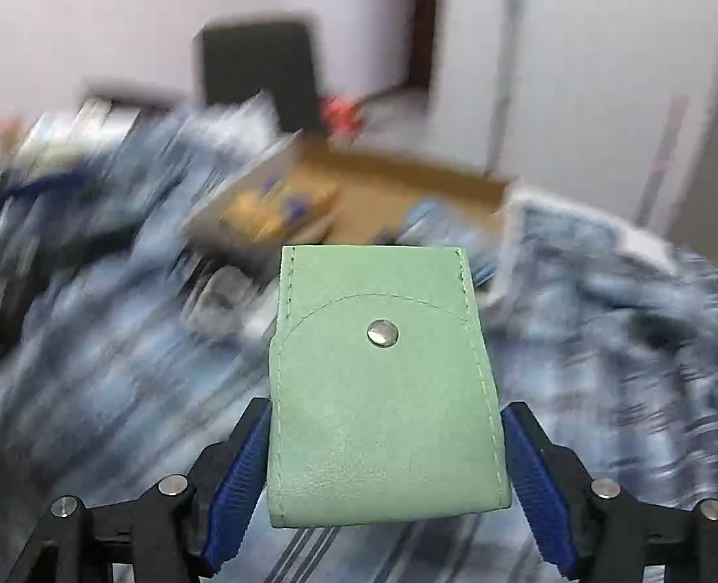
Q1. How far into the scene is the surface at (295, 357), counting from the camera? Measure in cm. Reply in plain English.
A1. The distance between the lens and the surface at (295, 357) is 12.1 cm.

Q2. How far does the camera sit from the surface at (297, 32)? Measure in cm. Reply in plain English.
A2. The distance between the lens and the surface at (297, 32) is 92.9 cm.

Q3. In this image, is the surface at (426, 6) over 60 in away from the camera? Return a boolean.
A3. true

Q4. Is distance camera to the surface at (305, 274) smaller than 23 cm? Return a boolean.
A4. true

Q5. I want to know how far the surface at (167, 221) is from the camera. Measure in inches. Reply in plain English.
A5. Relative to the camera, the surface at (167, 221) sits at a depth of 14.3 in.

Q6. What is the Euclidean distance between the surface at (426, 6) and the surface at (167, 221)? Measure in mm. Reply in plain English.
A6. Straight-line distance, the surface at (426, 6) to the surface at (167, 221): 4061 mm.

